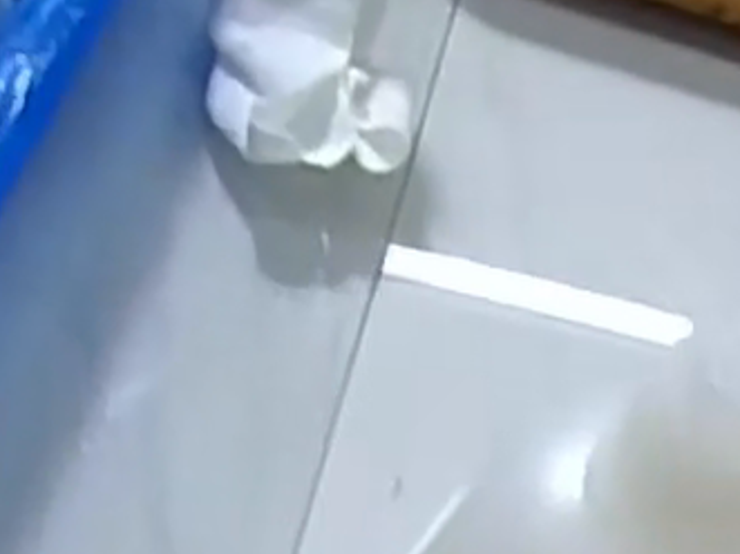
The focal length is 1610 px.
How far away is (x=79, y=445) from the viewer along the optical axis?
0.192 metres

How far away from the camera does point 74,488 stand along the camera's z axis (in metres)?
0.188

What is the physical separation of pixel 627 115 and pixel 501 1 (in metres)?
0.028

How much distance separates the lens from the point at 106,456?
19.2 cm

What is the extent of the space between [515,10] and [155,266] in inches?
3.05

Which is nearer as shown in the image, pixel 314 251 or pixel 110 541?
pixel 110 541

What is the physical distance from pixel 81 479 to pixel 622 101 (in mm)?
105

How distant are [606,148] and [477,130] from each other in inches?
0.76

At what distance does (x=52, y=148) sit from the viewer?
0.221m

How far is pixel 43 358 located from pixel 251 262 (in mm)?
33

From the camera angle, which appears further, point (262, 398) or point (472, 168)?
point (472, 168)

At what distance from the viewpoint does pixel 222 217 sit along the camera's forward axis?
0.221m

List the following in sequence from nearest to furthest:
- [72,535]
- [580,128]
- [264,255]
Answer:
[72,535] < [264,255] < [580,128]

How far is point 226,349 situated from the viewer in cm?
20.6

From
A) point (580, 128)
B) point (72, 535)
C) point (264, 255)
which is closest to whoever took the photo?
point (72, 535)

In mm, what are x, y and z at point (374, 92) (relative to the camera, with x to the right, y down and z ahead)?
(1, -25, 223)

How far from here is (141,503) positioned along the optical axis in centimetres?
18.9

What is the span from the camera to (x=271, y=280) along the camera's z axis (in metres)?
0.215

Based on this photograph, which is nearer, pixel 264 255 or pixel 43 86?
pixel 43 86

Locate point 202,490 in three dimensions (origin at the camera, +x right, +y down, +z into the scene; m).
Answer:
(-0.020, 0.026, 0.192)

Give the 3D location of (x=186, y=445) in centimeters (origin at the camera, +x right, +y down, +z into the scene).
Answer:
(-2.2, 2.1, 19.6)

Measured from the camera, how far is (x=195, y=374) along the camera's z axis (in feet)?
0.666
